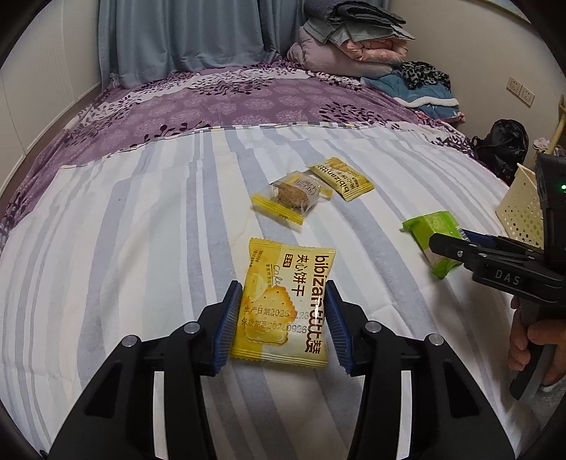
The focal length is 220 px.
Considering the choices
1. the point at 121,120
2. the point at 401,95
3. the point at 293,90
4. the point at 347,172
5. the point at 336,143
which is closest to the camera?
the point at 347,172

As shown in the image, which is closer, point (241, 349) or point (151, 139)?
point (241, 349)

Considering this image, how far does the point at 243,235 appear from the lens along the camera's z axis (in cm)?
19.5

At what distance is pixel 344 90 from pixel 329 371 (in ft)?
3.38

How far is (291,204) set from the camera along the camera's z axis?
0.20 m

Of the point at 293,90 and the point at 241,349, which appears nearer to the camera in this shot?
the point at 241,349

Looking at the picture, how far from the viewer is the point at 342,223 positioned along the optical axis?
0.689ft

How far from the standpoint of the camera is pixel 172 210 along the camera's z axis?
0.21 m

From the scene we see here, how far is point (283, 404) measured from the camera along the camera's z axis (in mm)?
108

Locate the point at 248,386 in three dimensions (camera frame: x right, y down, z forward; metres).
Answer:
(-0.021, 0.101, 0.115)

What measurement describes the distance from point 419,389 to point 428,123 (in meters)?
1.08

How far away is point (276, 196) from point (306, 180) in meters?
0.04

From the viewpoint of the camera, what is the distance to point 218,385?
11.3 cm

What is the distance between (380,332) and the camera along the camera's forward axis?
2.71 inches

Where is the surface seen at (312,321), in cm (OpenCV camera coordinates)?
(1.6, 4.5, 10.3)

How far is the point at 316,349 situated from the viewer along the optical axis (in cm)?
9.4

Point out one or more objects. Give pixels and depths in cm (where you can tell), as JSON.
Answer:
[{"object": "clear-wrapped round pastry", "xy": [290, 196]}, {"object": "striped bedsheet", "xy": [142, 230], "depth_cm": 19.3}, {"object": "yellow biscuit packet", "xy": [283, 304], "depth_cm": 10.8}, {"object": "black bag", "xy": [502, 149]}, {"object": "green pack", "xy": [432, 230], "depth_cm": 17.5}, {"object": "cream perforated basket", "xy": [520, 209]}]

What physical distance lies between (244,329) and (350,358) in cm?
5.7
